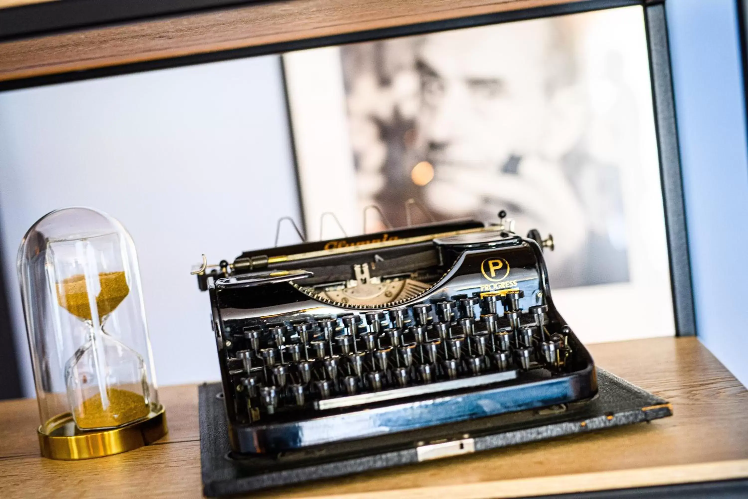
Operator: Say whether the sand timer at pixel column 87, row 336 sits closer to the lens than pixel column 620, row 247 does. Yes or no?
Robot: Yes
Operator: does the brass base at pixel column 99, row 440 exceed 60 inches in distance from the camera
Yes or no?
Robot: No
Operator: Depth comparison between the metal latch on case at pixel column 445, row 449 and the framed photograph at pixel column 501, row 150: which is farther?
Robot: framed photograph
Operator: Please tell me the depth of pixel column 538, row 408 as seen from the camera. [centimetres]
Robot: 76.3
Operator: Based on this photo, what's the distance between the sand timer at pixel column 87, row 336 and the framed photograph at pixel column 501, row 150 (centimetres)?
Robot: 45.6
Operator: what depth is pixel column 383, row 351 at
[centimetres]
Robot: 79.5
